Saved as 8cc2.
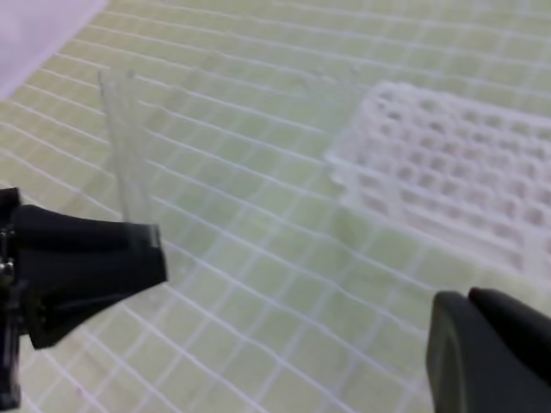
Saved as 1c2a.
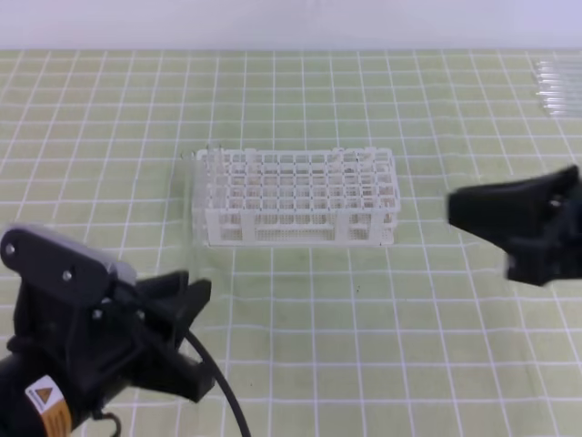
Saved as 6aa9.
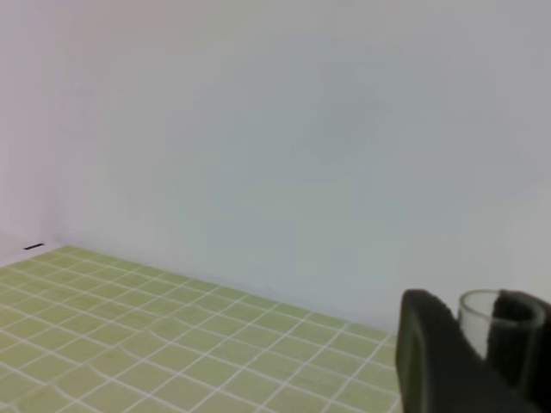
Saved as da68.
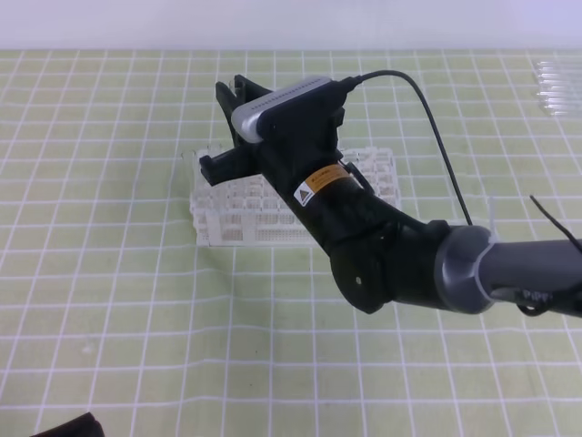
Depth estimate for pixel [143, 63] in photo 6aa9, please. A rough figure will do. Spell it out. twenty-seven inches
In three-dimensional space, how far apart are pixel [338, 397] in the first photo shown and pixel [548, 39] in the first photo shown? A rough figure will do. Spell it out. seventeen inches
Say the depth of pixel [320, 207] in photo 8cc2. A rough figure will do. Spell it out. twenty inches
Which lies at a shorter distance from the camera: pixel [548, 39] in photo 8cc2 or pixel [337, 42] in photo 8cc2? pixel [548, 39] in photo 8cc2
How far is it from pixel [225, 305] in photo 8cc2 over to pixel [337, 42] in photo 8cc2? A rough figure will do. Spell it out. fifteen inches
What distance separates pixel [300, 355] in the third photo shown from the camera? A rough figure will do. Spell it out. twenty-one inches
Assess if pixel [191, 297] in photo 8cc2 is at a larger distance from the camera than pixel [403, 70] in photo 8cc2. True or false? false
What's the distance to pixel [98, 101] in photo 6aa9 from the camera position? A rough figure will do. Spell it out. thirty inches
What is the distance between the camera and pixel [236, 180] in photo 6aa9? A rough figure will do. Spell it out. twenty-six inches
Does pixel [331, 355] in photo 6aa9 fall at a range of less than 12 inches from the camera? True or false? false
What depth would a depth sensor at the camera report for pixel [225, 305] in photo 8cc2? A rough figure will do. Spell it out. nineteen inches
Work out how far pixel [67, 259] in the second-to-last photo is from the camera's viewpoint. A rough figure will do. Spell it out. thirty-two inches
